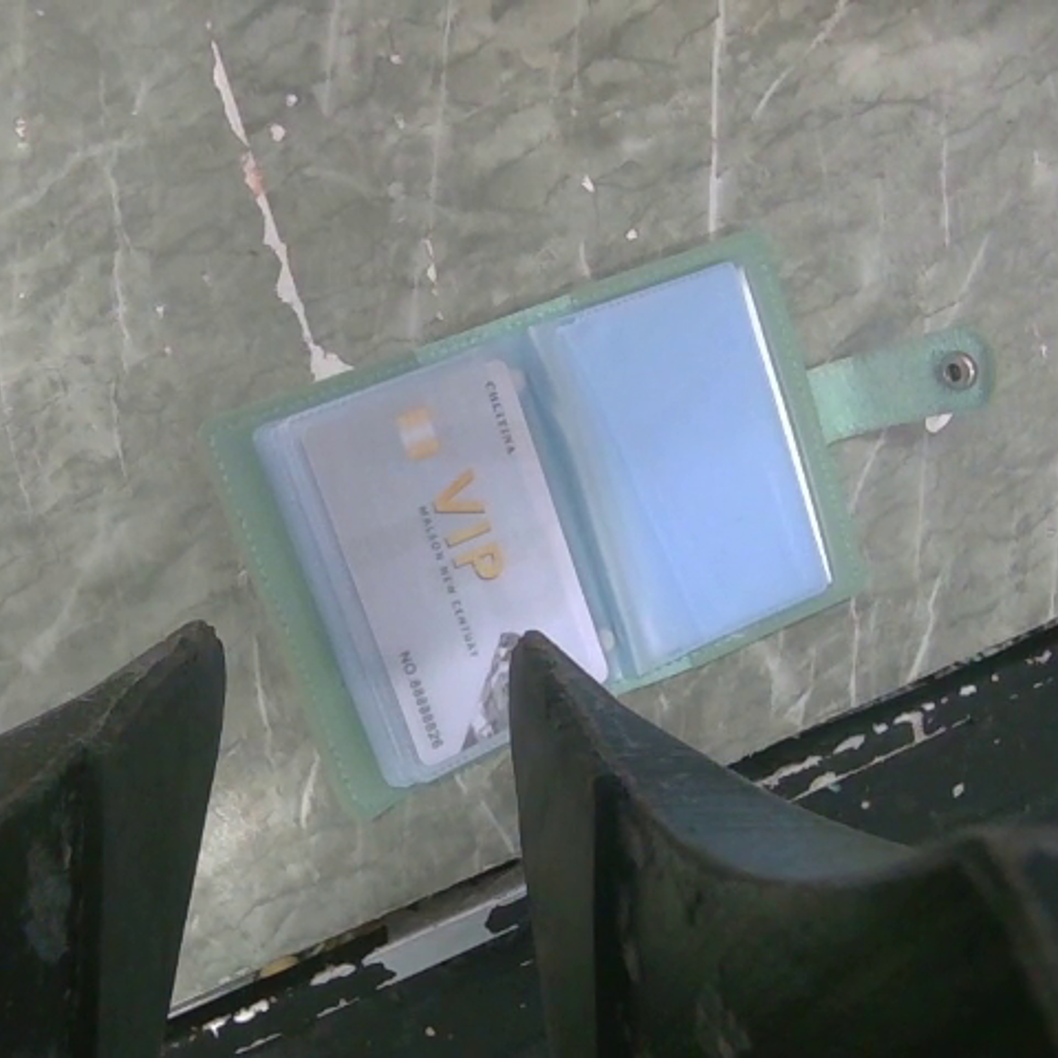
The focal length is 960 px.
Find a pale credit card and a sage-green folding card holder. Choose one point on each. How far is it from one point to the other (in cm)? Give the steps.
Pale credit card: at (422, 450), depth ~ 22.5 cm
Sage-green folding card holder: at (565, 479), depth ~ 23.9 cm
Gap across the image ~ 3.7 cm
Depth gap = 23.9 - 22.5 = 1.4 cm
Straight-line distance = sqrt(gap across the image**2 + depth gap**2) = sqrt(3.7**2 + 1.4**2) = 4.0 cm
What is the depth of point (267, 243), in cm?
23.1
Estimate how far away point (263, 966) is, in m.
0.237
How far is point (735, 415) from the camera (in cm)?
25.0
